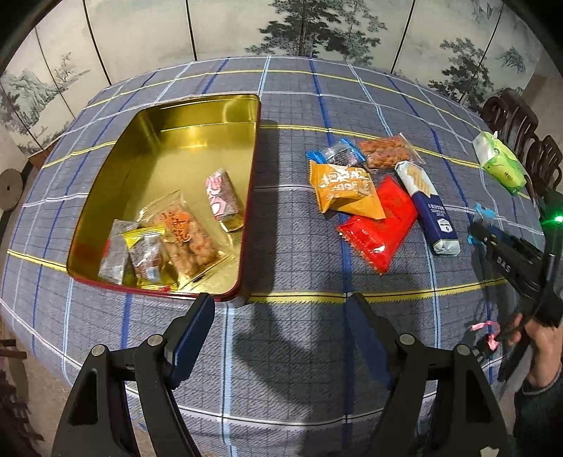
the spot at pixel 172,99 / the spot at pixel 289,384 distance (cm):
45.6
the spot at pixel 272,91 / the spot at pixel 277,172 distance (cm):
19.9
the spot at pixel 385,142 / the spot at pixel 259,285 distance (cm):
23.1
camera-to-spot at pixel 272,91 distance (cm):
31.0
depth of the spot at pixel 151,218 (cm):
17.8
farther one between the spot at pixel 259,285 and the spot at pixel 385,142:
spot at pixel 385,142
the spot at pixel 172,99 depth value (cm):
30.4
